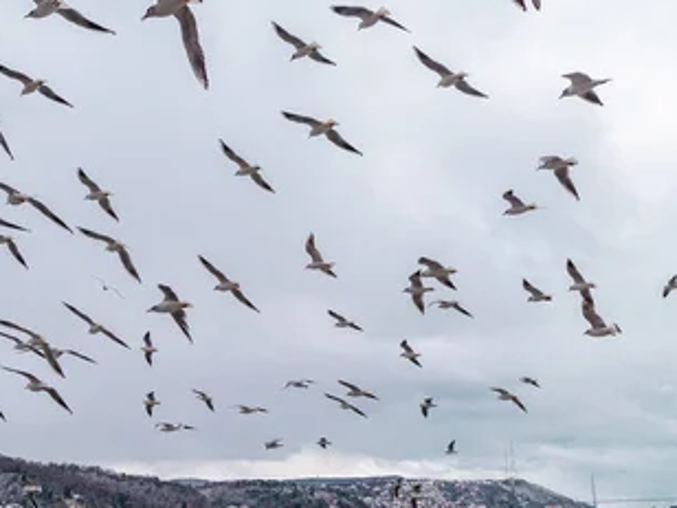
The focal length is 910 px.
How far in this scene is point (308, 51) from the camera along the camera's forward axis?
13.3m

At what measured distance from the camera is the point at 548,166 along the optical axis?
16.0 metres

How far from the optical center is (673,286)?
63.8 ft

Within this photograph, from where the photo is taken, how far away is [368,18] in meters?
12.7
